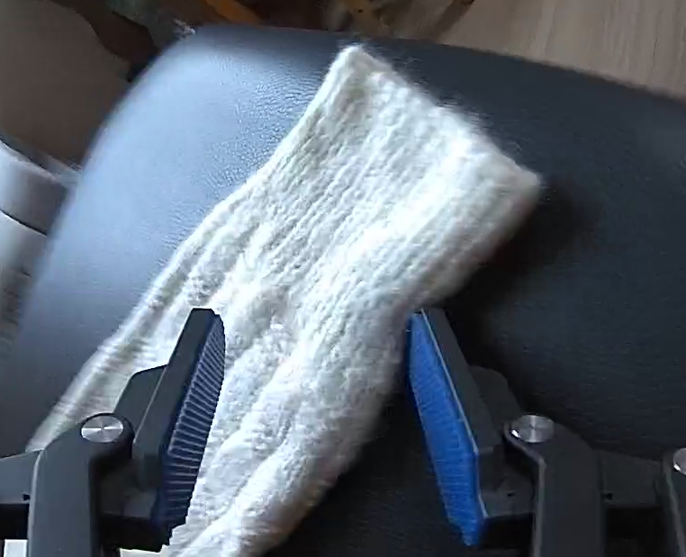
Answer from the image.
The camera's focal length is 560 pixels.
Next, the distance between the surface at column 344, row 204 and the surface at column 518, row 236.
Approximately 5.0cm
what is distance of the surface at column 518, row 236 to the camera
Approximately 12.9cm
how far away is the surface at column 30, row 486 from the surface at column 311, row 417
Approximately 7.7cm
